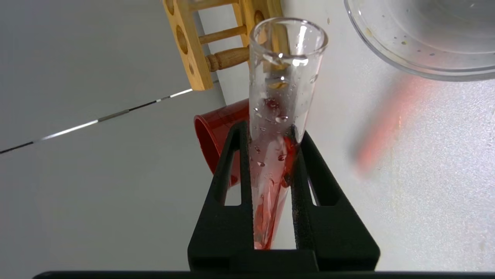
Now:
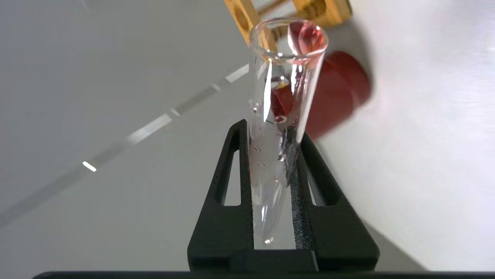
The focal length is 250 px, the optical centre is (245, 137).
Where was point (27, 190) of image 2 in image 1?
out of view
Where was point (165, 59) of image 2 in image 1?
[98, 62]
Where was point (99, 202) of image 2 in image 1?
out of view
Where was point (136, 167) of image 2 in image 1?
[31, 178]
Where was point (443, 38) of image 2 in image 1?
[366, 106]
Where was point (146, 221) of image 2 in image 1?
[29, 247]
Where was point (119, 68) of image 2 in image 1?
[35, 59]
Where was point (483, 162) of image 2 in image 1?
[386, 227]
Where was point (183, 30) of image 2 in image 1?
[126, 36]
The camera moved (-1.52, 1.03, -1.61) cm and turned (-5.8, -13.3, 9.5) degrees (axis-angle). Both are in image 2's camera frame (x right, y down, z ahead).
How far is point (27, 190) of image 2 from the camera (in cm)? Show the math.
In image 1: out of view, so can't triangulate
Depth by eye ≈ 40.4 cm
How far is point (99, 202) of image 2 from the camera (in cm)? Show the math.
In image 1: out of view, so can't triangulate
Depth by eye ≈ 43.5 cm
